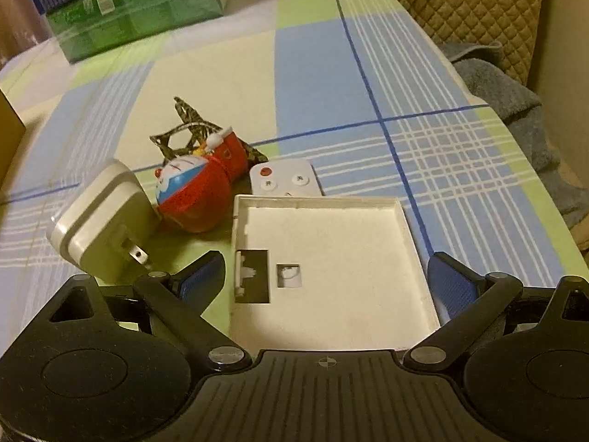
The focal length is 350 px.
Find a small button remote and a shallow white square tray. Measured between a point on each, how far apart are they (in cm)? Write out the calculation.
Small button remote: at (281, 179), depth ≈ 20.5 cm
Shallow white square tray: at (327, 246), depth ≈ 16.4 cm
Difference in the image plane ≈ 4.2 cm
Depth difference = 20.5 - 16.4 = 4.1 cm
Total distance = sqrt(difference in the image plane^2 + depth difference^2) = sqrt(4.2^2 + 4.1^2) = 5.9 cm
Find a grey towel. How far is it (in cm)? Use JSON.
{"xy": [512, 94], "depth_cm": 52.5}
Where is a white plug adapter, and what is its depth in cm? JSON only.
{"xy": [101, 223], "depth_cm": 14.6}
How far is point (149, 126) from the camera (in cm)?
27.5
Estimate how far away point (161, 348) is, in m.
0.06
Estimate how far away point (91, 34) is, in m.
0.37
